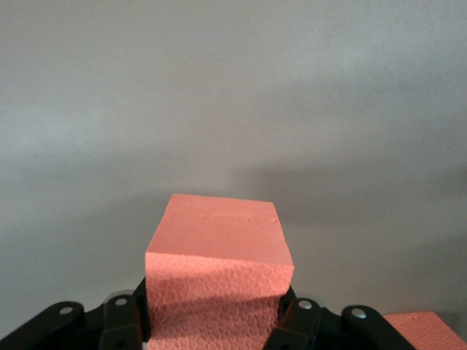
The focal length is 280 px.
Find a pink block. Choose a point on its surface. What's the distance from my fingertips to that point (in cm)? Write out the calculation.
Where the fingertips would meet: pixel (218, 284), depth ≈ 16.4 cm
Pink block: pixel (220, 264), depth ≈ 11.1 cm
Ahead = object depth - fingertip depth = 11.1 - 16.4 = -5.3 cm
Right of the fingertips ≈ 0.4 cm
Down from the fingertips ≈ -2.8 cm
Total distance = √(ahead² + right² + down²) = √((-5.3)² + 0.4² + (-2.8)²) = 6.0 cm
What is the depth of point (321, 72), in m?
0.23
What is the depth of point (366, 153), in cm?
25.2
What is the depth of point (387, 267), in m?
0.28
